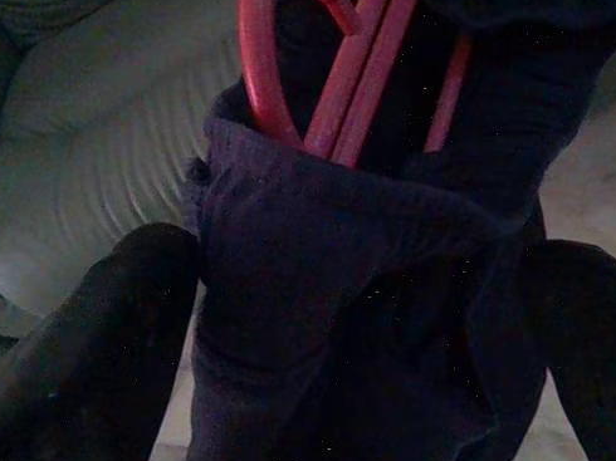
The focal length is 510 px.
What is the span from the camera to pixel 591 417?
0.252 ft

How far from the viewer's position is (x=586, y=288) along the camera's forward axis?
0.257 ft

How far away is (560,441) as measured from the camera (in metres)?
0.649

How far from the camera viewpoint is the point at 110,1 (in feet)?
2.709

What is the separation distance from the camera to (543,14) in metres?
0.110

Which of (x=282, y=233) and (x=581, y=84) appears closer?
(x=282, y=233)

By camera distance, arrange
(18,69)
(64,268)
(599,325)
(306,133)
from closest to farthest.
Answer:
(599,325), (306,133), (64,268), (18,69)

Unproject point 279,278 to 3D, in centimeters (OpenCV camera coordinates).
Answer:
(-0.4, 0.8, 8.1)

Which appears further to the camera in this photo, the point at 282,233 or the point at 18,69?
the point at 18,69

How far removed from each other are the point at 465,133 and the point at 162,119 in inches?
20.87

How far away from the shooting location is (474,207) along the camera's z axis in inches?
3.50

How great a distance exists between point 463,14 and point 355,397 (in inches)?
3.47

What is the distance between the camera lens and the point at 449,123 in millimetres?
112

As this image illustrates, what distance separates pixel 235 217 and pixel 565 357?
59 mm

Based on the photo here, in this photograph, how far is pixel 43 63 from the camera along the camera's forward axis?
817 millimetres

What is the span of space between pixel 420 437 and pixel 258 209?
0.073m

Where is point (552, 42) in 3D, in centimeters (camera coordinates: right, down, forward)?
(5.4, -4.2, 11.0)

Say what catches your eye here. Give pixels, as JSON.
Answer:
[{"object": "hanger", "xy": [338, 65]}]
